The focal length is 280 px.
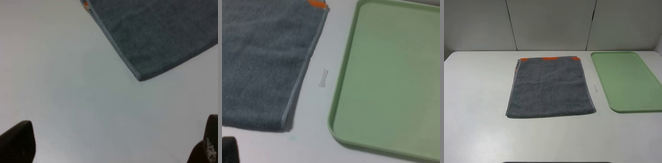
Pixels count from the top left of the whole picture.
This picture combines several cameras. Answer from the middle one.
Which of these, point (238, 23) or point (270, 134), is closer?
point (270, 134)

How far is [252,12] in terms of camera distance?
0.566 meters

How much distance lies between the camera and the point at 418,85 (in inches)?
18.83

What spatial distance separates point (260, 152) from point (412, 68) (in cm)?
29.2

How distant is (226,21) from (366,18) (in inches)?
10.79

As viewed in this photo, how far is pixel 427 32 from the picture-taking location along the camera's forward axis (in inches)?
22.40

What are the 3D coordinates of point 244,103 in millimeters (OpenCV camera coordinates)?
(-130, 33, 430)

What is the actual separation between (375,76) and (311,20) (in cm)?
18.1

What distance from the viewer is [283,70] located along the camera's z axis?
0.475m

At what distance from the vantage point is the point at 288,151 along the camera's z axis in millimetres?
393

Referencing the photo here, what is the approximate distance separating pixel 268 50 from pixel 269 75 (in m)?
0.056

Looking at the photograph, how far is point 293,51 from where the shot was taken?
0.499 meters

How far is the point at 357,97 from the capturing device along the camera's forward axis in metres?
0.454

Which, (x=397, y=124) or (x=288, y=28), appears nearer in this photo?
(x=397, y=124)

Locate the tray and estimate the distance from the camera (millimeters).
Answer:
[406, 77], 489 millimeters

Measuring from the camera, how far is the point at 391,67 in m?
0.500

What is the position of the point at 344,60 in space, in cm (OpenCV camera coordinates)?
(2.4, -3.7, 50.1)
